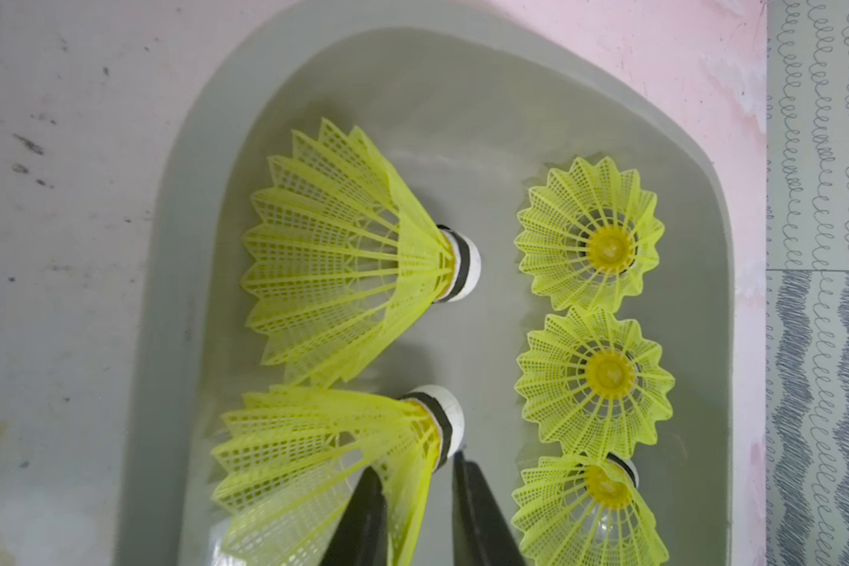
lens-to-neon-yellow shuttlecock near (592, 229) distance (millimetres) = 193
the neon-yellow shuttlecock near (592, 229) width estimate (millimetres) = 58
